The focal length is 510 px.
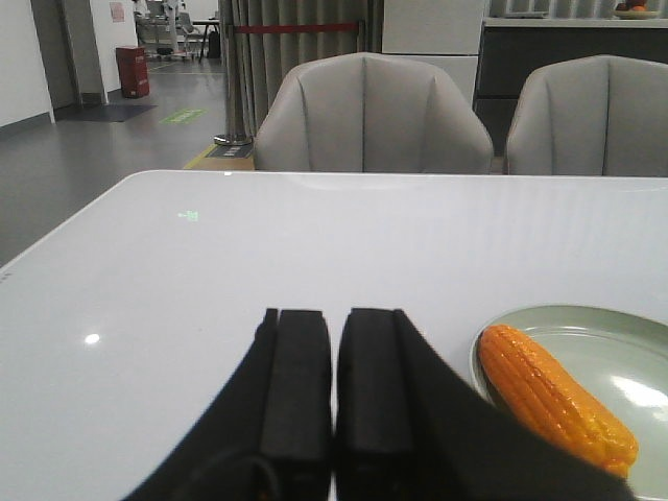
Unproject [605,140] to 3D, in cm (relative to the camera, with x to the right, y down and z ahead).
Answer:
(59.0, -18.9, 112.3)

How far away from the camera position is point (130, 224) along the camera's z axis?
648mm

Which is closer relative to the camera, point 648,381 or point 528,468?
point 528,468

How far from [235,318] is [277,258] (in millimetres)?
123

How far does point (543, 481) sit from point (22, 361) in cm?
44.5

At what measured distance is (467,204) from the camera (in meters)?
0.730

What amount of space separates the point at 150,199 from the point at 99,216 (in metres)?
0.083

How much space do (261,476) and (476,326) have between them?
408 mm

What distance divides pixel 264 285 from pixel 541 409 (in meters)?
0.289

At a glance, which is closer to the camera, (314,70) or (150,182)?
(150,182)

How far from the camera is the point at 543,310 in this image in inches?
16.82

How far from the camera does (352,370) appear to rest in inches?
3.69

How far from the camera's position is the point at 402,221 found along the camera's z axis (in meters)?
0.669

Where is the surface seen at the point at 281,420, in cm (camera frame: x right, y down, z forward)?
(-0.8, 2.9, 7.8)

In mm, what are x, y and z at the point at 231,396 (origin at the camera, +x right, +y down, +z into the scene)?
(-17, 27, 83)

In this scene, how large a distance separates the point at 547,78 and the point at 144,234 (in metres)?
0.900

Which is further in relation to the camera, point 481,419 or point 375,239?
point 375,239

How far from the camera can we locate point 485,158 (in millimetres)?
1021

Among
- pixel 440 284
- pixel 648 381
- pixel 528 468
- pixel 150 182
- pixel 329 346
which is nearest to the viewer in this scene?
pixel 528 468

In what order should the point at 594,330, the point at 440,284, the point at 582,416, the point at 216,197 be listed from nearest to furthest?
the point at 582,416 < the point at 594,330 < the point at 440,284 < the point at 216,197

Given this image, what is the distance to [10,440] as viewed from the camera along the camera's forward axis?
0.331 metres

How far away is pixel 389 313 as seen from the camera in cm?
11.3

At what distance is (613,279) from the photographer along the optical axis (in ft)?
1.737
